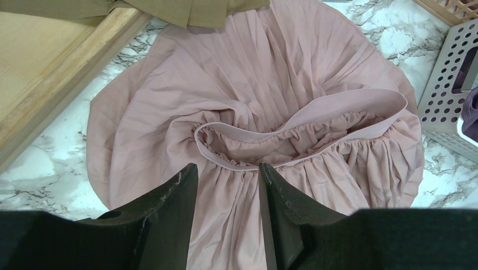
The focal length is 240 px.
Prompt: If the pink skirt at (x=276, y=91) is tapped gently on its right side as the camera sees it, so it shifts a bit, are the pink waistband at (x=379, y=101) and the pink skirt at (x=276, y=91) further apart or closer together afterwards?
[1] further apart [2] closer together
Response: [1]

Prompt: To place a cup beside the pink skirt at (x=276, y=91) on the side away from the pink waistband at (x=379, y=101), should it go left or right of the pink skirt at (x=276, y=91) in the image?
[1] right [2] left
Response: [2]

